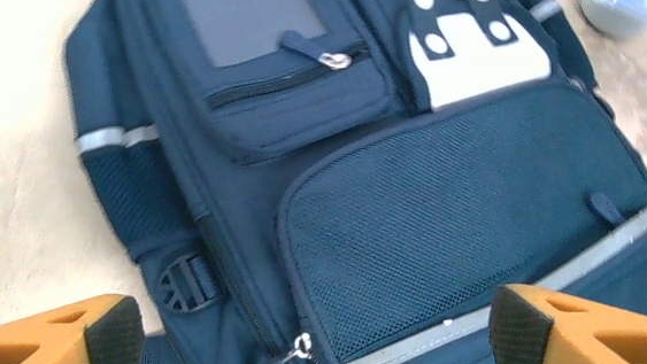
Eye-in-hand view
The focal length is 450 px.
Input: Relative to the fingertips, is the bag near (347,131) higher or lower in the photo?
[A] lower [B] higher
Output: B
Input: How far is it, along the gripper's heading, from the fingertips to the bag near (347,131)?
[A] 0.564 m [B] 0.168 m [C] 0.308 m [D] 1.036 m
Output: B
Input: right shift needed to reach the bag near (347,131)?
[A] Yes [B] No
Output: A
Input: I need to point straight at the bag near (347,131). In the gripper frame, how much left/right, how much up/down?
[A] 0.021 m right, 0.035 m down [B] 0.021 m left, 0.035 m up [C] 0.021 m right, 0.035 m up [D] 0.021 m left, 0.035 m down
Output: A
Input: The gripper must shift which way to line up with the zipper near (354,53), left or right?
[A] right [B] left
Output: A
